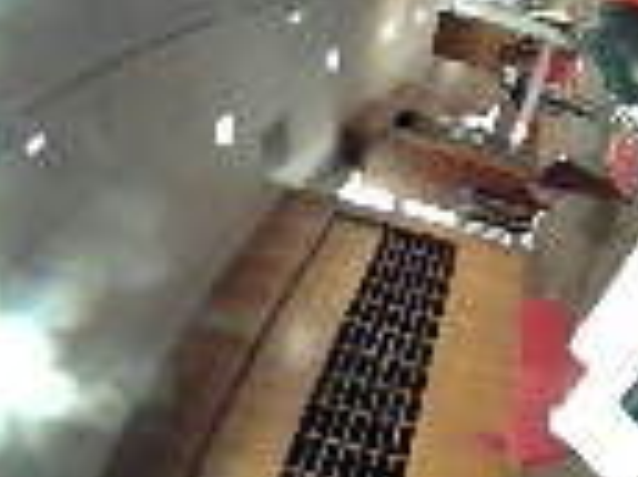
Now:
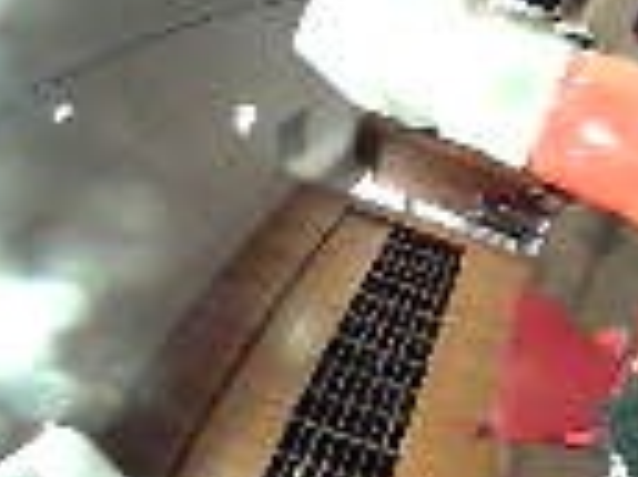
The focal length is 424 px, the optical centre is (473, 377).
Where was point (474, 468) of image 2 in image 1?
[483, 471]
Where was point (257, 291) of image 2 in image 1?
[253, 303]
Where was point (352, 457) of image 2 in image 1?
[360, 467]
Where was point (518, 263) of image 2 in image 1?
[513, 256]
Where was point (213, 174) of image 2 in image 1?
[200, 190]
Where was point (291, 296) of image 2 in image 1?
[288, 304]
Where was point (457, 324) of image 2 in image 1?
[457, 323]
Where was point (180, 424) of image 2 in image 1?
[183, 447]
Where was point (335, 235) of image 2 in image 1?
[326, 240]
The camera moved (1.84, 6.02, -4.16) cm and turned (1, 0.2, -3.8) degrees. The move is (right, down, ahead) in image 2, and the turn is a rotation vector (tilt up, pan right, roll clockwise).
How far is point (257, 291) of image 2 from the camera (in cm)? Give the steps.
Match in image 1: (253, 303)
Lens distortion: too large to triangulate
Depth: about 337.8 cm
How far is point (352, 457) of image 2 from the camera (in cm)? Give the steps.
Match in image 1: (360, 467)
Lens distortion: small
With the camera's turn undone = (360, 467) rotated by (-1, -0.2, 3.8) degrees = (352, 467)
Disparity in y = 467 - 457 = 10 px
Pixels from centre = 467 - 377 = 90 px
Depth = (focal length * move down - pixels from centre * move ahead) / disparity = (424 * 6.02 - 90 * (-4.16)) / 10 = (2552.48 - (-374.4)) / 10 = 2926.88 / 10 = 292.7 cm
